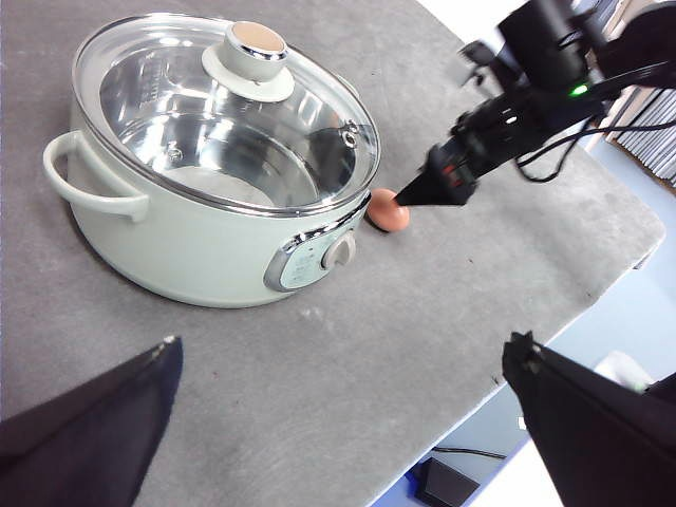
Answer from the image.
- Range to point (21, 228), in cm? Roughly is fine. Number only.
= 41
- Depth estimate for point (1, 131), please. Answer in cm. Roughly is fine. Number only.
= 46
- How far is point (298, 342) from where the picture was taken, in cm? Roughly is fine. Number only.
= 43
